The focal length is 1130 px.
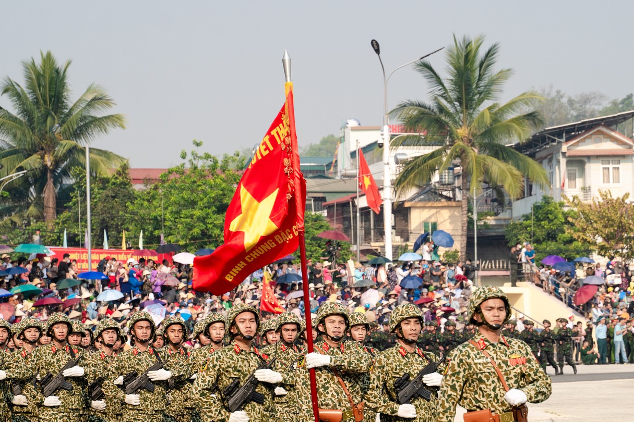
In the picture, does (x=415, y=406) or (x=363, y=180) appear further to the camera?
(x=363, y=180)

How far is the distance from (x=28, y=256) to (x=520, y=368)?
1150 inches

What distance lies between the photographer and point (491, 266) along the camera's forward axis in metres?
59.7

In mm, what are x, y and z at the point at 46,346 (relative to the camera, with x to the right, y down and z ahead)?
(-2903, 1459, 12064)

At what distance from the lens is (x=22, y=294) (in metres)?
28.4

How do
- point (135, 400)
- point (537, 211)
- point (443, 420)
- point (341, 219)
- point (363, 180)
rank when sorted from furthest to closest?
point (341, 219)
point (537, 211)
point (363, 180)
point (135, 400)
point (443, 420)

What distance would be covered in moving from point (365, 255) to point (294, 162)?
55.1m

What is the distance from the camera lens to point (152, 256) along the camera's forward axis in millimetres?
38937

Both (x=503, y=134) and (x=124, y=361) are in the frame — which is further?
(x=503, y=134)

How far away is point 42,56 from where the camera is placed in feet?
170

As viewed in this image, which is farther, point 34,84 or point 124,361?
point 34,84

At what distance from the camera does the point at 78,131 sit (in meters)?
52.5

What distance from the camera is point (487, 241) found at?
2529 inches

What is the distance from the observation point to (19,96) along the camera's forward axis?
5177cm

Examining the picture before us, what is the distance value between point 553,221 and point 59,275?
105ft

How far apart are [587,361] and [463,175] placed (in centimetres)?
1503

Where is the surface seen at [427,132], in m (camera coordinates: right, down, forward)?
(4.51, -3.23, 46.53)

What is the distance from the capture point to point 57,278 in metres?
31.8

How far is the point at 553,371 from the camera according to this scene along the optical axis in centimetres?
3185

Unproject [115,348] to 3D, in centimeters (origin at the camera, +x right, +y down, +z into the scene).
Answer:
(-225, 154, 1253)

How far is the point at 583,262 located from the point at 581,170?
1704cm

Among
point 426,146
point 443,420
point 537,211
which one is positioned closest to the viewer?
point 443,420

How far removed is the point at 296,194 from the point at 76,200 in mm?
52646
